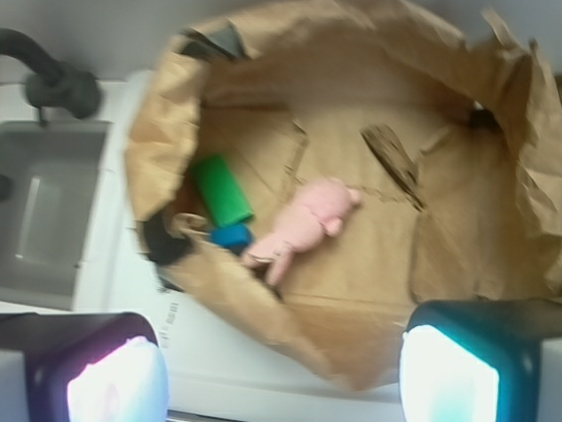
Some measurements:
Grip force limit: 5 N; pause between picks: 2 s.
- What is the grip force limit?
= 5 N
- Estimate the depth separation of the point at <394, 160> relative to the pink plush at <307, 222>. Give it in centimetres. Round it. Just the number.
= 4
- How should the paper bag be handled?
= Hold it gently, since the paper can tear or crumple easily.
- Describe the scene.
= An open brown paper bag sits on a white surface, with a pink toy, a green block and a blue block inside it. A grey sink with a dark faucet is on the left. Two dark gripper fingers with glowing tips show at the bottom corners.
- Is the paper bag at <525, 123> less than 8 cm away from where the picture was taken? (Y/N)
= N
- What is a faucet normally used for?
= Running water into a sink
